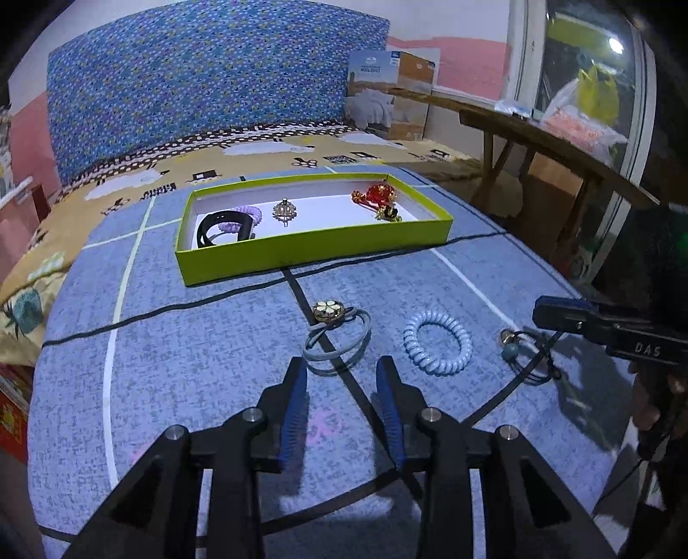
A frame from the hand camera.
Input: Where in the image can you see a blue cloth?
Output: (194,353)
